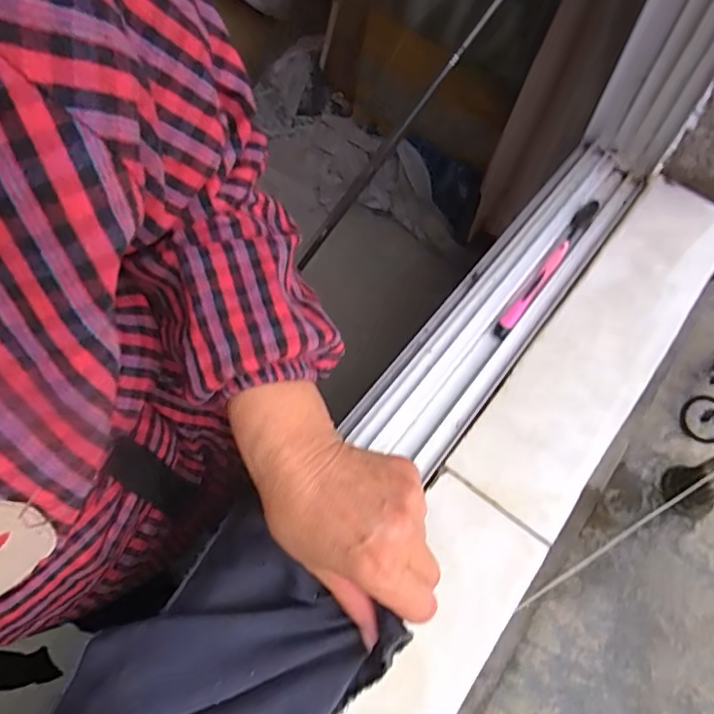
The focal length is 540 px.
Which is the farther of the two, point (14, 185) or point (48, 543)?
point (48, 543)

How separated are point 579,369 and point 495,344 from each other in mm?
71

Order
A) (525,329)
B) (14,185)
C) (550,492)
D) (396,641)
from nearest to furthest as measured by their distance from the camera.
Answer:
(14,185), (396,641), (550,492), (525,329)

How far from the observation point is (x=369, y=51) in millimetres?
1689

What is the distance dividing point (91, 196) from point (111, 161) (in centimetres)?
1.4

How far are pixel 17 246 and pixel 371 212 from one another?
1.682 m

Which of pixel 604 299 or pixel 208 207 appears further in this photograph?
pixel 604 299

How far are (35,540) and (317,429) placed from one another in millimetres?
150

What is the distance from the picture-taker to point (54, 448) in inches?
9.26

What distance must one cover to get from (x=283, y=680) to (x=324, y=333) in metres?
0.205

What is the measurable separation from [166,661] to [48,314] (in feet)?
0.745

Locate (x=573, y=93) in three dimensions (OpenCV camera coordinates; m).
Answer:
(0.473, -0.570, 1.143)

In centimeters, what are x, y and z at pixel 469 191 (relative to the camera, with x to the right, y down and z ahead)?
(36.0, -51.9, 167.3)

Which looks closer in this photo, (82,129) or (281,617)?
(82,129)

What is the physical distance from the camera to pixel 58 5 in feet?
0.534

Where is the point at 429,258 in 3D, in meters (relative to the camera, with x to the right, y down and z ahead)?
(0.237, -0.311, 1.689)

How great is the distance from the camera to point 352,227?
5.997 feet

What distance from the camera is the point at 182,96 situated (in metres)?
0.256

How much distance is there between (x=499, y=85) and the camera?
1.392 m

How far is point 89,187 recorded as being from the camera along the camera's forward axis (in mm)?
181

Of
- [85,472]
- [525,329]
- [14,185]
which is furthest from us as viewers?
[525,329]

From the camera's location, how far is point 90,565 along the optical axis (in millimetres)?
405

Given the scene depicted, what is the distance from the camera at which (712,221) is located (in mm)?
515
